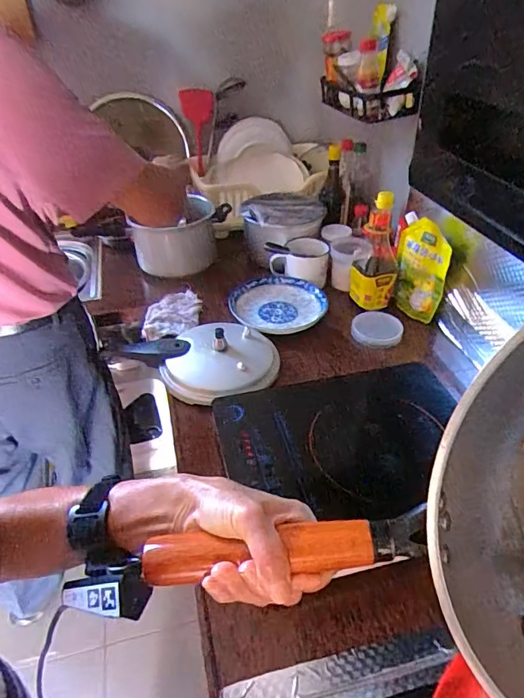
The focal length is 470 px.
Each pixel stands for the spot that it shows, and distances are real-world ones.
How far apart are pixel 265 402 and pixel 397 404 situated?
8.26 inches

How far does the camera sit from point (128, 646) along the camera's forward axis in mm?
1197

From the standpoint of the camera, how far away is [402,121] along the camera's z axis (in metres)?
1.043

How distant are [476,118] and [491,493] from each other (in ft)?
2.169

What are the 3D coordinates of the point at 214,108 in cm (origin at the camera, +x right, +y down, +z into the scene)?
(-14.3, -71.5, 139.0)

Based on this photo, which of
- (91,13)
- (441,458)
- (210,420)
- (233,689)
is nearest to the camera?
(441,458)

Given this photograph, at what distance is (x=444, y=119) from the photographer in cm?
82.1

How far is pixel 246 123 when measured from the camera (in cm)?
133.9

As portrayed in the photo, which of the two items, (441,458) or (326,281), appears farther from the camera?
(326,281)

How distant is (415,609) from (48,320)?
673mm

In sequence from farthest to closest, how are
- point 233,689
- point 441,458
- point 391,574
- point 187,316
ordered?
point 187,316, point 391,574, point 233,689, point 441,458

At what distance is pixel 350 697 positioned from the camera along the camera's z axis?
0.479m

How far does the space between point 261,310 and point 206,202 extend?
1.160 ft

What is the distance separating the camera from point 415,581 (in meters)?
0.567

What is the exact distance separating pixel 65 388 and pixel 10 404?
0.095 m

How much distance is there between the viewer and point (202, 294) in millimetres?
1101

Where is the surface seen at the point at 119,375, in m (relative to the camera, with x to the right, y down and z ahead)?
(-0.443, 0.083, 1.453)

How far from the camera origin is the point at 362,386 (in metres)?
0.759

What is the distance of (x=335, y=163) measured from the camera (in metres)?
1.142

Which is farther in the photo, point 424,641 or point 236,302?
point 236,302

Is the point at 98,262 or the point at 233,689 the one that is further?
the point at 98,262

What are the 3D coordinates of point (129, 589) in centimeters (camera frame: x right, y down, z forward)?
(-9.8, 17.7, 34.4)

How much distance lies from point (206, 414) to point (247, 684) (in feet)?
1.259
